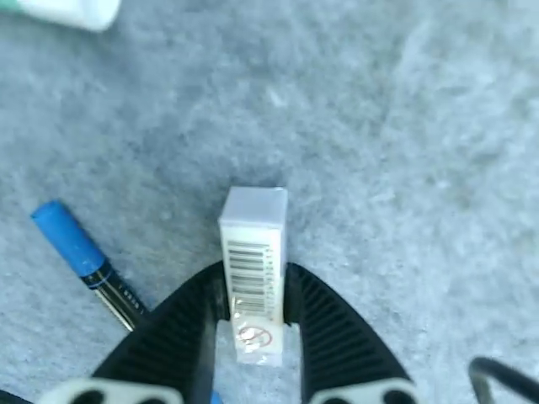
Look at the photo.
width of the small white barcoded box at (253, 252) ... 17mm
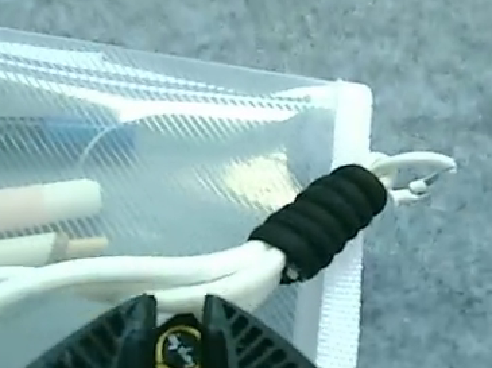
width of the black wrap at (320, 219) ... 17mm
